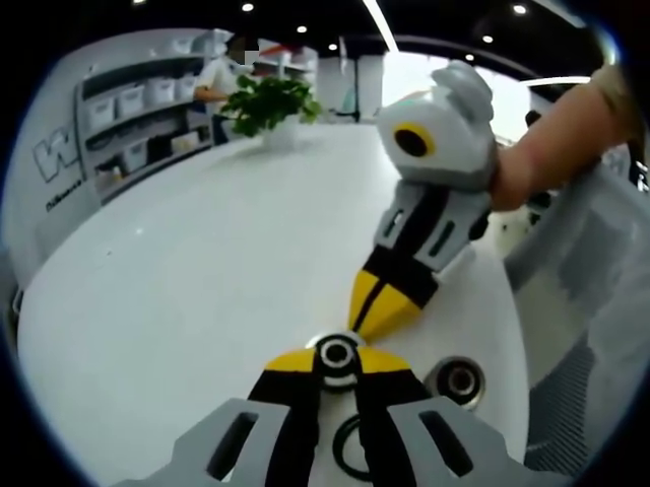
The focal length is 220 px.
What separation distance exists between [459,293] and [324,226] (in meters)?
0.177

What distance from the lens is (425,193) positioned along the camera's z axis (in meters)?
0.141

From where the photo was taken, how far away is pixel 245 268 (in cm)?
21.3

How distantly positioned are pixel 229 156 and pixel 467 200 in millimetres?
831

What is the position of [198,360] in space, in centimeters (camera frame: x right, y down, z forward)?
(-10.3, 8.7, 12.8)

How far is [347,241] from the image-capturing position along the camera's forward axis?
24.7 cm

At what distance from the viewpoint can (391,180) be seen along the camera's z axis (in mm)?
416

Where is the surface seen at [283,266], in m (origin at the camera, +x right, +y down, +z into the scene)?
(-0.049, 0.017, 0.216)

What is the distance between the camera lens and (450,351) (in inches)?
5.24

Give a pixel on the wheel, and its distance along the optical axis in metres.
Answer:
(338, 356), 0.125 metres

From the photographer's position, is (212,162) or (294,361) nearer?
(294,361)

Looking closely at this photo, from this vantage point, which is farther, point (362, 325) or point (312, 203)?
point (312, 203)

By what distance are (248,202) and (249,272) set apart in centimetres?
18.1

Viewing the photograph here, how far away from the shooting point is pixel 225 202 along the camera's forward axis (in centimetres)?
35.2

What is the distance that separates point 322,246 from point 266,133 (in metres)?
0.621

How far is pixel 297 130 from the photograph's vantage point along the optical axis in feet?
2.277

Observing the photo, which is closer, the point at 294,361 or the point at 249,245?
the point at 294,361

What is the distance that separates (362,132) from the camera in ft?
3.522
